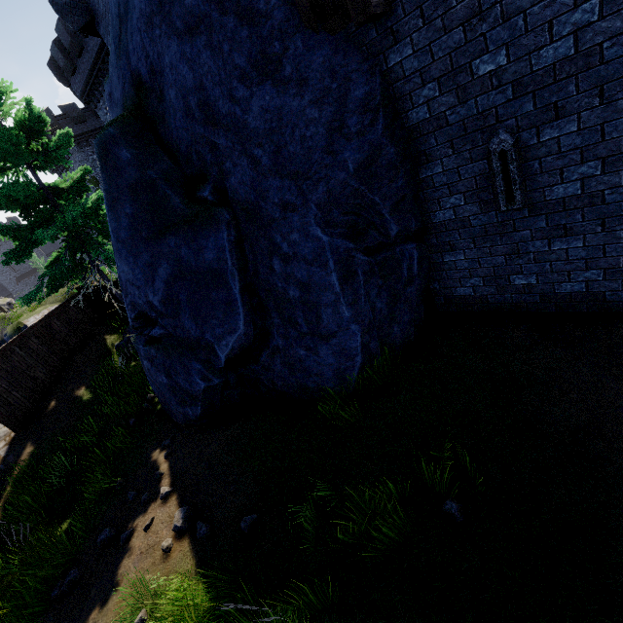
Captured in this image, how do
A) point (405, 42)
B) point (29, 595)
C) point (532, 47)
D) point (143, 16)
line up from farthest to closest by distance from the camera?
point (143, 16)
point (29, 595)
point (405, 42)
point (532, 47)

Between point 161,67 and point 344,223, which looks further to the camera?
point 161,67

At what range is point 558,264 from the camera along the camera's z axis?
177 inches

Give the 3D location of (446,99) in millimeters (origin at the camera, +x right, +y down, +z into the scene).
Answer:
(1726, -2711, 3988)

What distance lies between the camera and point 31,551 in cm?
580

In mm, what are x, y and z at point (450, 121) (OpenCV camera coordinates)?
(1830, -2511, 4109)

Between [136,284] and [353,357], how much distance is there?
4.50 metres

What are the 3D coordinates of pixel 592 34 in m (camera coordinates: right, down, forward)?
(2.73, -2.69, 3.03)

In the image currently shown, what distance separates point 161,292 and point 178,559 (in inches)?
171

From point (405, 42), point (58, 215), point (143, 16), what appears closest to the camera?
point (405, 42)

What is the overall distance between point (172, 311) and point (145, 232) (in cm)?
161

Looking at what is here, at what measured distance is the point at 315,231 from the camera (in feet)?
16.3

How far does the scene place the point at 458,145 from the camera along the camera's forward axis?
4.23 meters

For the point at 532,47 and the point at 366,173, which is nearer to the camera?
the point at 532,47

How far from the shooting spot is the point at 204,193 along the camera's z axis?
5.62 meters

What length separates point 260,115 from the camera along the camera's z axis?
479 cm

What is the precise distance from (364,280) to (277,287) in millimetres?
1508

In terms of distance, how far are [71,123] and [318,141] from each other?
43117 mm

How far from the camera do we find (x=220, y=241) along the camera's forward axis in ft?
18.2

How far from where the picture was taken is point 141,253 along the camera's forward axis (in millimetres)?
6094

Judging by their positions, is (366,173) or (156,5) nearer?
(366,173)

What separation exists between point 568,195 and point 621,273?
1.32m

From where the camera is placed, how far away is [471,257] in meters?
5.15
